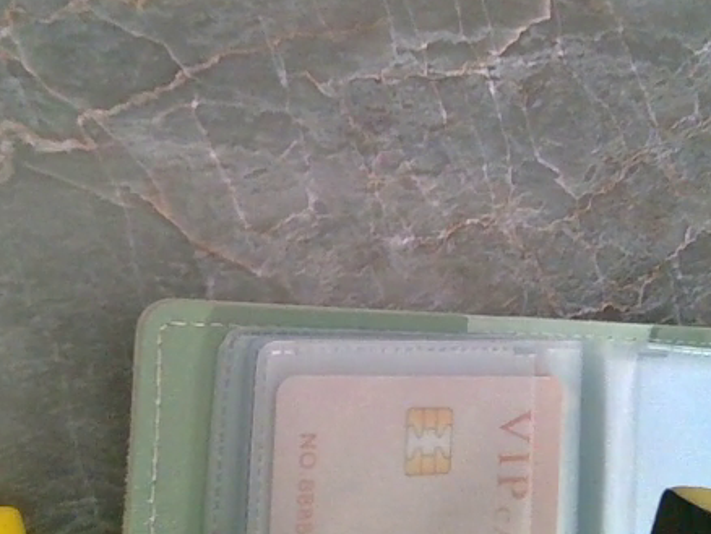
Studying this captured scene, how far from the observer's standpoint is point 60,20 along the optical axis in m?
0.10

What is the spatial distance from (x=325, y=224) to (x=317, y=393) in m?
0.03

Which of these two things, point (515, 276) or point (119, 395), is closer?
point (119, 395)

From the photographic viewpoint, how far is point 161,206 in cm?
10.5

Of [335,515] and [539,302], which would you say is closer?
[335,515]

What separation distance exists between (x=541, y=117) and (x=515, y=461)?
2.68 inches

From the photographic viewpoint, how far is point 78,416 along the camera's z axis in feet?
0.32

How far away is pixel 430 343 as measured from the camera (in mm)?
109

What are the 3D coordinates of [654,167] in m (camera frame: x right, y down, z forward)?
(0.065, -0.021, 0.141)

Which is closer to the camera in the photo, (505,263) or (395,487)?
(395,487)

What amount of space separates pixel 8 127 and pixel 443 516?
9.5 cm

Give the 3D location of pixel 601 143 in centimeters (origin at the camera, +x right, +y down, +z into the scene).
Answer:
(5.2, -2.6, 13.6)

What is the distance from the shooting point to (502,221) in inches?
5.00

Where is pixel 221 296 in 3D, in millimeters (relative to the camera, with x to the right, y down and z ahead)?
(-23, 5, 107)

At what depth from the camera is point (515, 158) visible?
129 millimetres

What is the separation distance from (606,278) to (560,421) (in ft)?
0.11

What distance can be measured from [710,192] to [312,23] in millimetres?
96

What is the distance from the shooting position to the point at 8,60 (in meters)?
0.10

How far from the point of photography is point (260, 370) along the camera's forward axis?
9.9cm

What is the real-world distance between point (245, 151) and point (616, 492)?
0.09 metres

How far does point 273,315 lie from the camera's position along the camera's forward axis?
0.361 feet
